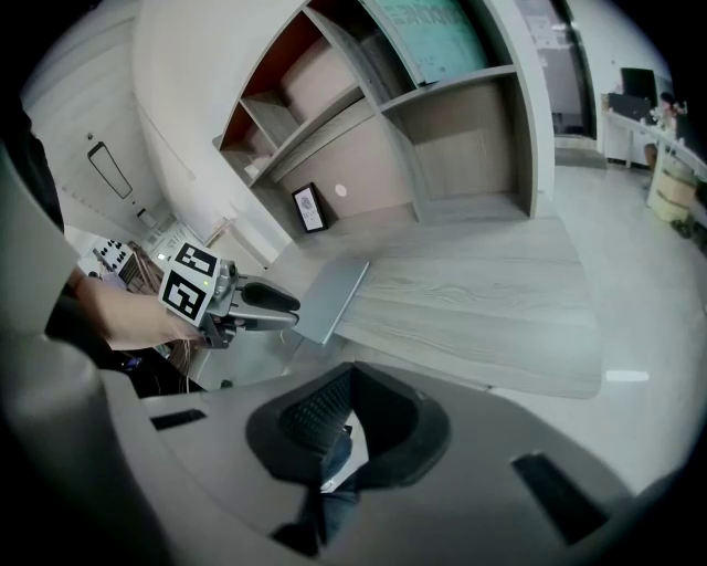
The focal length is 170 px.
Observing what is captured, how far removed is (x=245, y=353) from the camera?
47.34 inches

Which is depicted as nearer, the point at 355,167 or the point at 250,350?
the point at 355,167

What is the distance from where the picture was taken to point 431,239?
1.128ft

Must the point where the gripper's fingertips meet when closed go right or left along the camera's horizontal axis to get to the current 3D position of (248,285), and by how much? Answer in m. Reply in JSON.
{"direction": "left", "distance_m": 0.163}

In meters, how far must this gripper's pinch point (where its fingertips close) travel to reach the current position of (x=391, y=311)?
0.190

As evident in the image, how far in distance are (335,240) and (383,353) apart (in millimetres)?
440

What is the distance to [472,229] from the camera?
0.984ft

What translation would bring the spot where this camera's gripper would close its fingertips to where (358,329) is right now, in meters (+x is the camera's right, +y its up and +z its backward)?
(0.015, -0.036, -0.185)

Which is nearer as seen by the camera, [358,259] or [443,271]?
[443,271]

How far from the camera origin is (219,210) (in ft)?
4.252

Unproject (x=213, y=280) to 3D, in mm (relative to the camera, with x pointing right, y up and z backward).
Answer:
(-172, 0, -169)

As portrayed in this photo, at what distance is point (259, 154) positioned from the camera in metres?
0.573

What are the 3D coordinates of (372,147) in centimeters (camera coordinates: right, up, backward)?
(5.5, 38.4, -40.6)

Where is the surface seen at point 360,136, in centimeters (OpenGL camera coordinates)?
(2.0, 41.2, -39.0)

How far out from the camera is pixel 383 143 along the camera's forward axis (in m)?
0.383

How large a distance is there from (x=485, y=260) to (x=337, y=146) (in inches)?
20.46

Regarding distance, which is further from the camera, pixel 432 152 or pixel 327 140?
pixel 327 140

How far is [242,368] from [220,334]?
1296 mm

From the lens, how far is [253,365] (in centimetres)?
105.0

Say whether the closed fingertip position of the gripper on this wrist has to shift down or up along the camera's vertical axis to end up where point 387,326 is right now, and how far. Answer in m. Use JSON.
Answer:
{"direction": "down", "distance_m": 0.024}

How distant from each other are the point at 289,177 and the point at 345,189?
0.274 metres

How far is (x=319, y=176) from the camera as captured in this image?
1.874ft

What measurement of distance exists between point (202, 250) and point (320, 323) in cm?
24.7

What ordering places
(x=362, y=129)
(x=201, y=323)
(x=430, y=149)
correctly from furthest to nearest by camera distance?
(x=362, y=129) → (x=430, y=149) → (x=201, y=323)

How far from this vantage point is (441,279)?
0.885 feet

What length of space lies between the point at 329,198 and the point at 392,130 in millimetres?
422

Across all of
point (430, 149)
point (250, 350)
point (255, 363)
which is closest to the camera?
point (430, 149)
